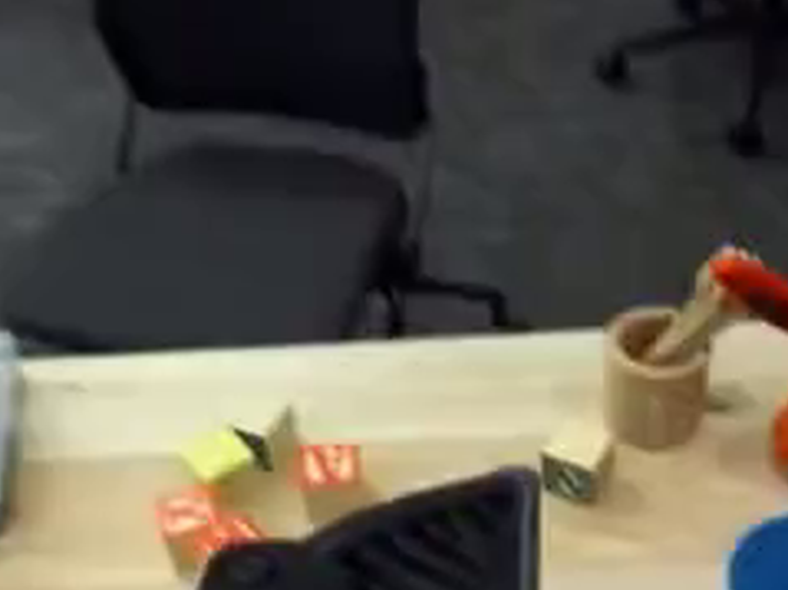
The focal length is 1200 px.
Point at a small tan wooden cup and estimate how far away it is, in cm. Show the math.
Position in the image: (651, 393)
Edges: (656, 308), (656, 446)
Apparent size = 446 - 308 = 138 px
Real size: about 7.9 cm
Depth = focal length * real size / apparent size = 1200 * 7.9 / 138 = 68.7 cm
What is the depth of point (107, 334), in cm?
138.1
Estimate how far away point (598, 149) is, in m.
2.49
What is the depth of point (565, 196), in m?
2.37
